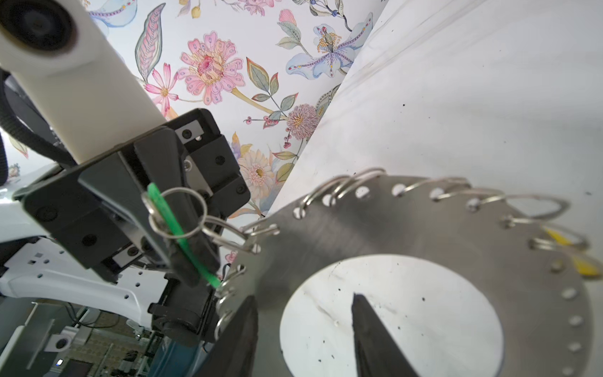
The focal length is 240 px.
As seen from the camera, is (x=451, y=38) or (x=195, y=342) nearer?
(x=451, y=38)

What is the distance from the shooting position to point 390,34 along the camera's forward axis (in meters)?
0.417

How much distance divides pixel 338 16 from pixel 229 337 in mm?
658

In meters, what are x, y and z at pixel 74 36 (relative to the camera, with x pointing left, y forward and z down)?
(0.095, 0.096, -0.059)

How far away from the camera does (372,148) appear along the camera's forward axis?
31.0 centimetres

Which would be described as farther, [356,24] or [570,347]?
[356,24]

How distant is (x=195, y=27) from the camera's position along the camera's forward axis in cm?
53.0

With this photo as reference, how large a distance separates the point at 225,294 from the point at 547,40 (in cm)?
25.3

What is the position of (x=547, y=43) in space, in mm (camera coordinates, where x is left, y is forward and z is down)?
(-171, 160, -95)

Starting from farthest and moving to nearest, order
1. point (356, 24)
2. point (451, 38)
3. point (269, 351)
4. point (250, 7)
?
point (356, 24)
point (250, 7)
point (451, 38)
point (269, 351)

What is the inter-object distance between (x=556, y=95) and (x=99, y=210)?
0.271 m

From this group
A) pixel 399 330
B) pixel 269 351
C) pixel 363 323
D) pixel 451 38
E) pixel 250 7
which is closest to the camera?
pixel 363 323

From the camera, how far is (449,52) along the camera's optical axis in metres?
0.248

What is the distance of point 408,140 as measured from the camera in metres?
0.251

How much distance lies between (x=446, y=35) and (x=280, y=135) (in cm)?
44.5

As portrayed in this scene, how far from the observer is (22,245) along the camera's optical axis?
1.075ft

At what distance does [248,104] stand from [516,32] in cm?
53.3

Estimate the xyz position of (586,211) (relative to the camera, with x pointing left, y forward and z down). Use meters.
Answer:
(-0.134, 0.113, 0.010)

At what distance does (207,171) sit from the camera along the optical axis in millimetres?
162

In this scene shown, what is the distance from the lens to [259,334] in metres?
0.105

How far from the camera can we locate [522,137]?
0.150 metres

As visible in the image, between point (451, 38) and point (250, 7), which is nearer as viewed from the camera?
point (451, 38)

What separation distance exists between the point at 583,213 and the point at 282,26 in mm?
604
